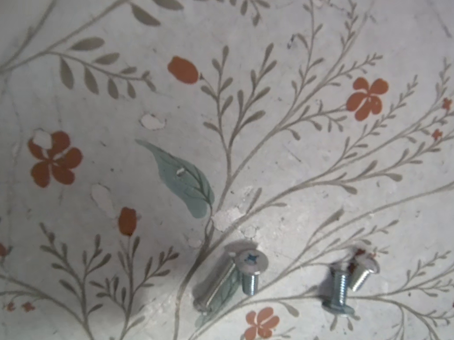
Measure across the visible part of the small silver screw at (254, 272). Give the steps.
True size: about 1.5 cm
Edge pixels: (248, 250), (258, 286)
Apparent size = sqrt((258 - 248)^2 + (286 - 250)^2) = 37 px
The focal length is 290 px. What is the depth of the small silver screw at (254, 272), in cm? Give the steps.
Depth = focal length * true size / apparent size = 290 * 1.5 / 37 = 11.8 cm
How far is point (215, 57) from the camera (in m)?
0.091
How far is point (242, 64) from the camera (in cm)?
9.3
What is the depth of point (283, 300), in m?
0.120
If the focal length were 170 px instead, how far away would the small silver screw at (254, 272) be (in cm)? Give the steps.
Depth = focal length * true size / apparent size = 170 * 1.5 / 37 = 6.9 cm
